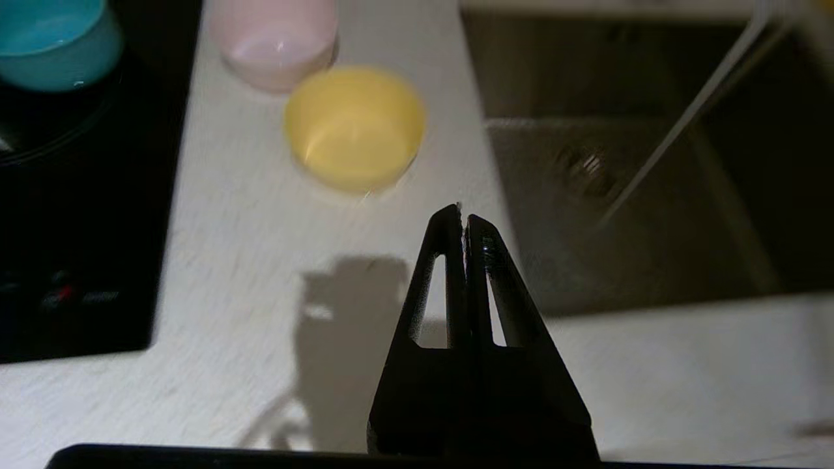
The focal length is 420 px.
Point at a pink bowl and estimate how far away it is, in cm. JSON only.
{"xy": [274, 39], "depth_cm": 44.1}
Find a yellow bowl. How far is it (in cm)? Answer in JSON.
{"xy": [354, 126], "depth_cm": 40.1}
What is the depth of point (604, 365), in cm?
32.5
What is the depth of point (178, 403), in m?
0.292
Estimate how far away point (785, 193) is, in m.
0.597
